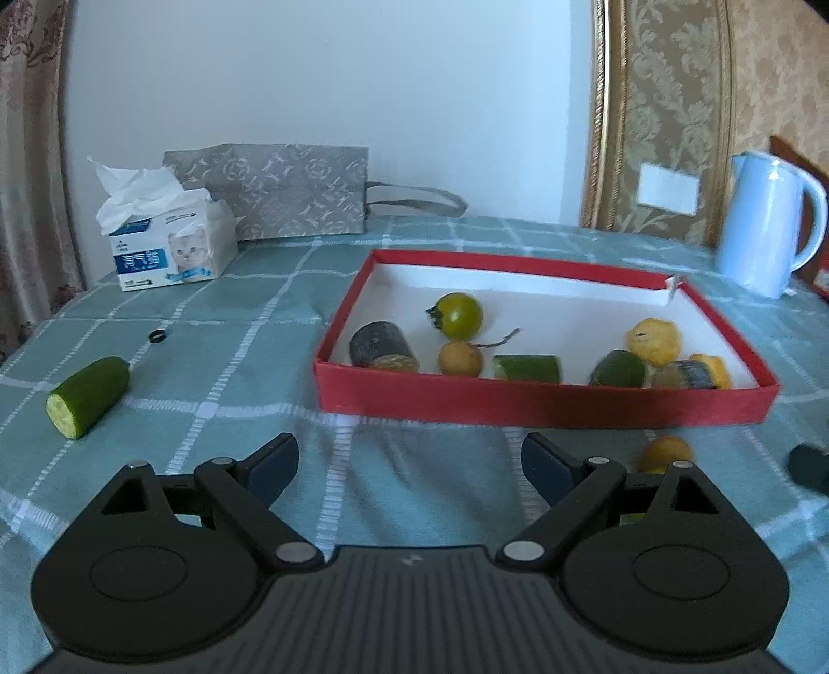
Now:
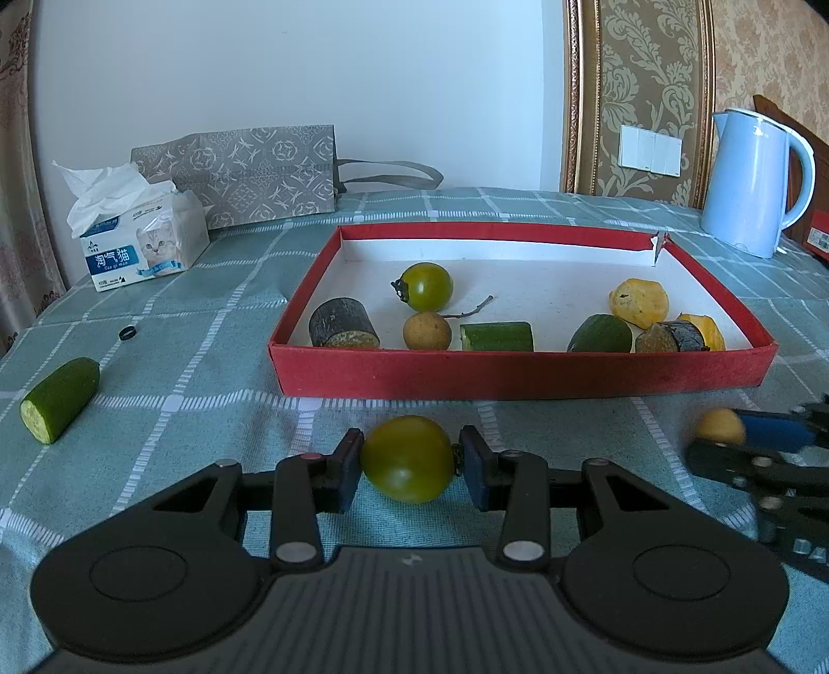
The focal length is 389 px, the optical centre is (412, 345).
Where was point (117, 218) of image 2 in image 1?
[149, 220]
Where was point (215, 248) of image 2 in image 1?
[244, 259]
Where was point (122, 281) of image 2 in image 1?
[149, 283]
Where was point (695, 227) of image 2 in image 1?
[708, 266]
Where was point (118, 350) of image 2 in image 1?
[147, 352]
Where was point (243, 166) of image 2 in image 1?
[276, 181]
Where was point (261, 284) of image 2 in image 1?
[293, 300]
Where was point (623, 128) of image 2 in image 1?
[643, 167]
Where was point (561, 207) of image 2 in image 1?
[582, 243]
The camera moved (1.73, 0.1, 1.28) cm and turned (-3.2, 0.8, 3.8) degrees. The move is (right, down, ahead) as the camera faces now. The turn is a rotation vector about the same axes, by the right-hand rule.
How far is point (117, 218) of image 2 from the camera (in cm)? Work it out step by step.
In image 1: (149, 220)
Lens distortion: too large to triangulate
Estimated depth ≈ 31.0 cm
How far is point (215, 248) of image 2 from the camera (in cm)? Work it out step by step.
In image 1: (244, 259)
Lens distortion: too large to triangulate
Estimated depth ≈ 41.0 cm
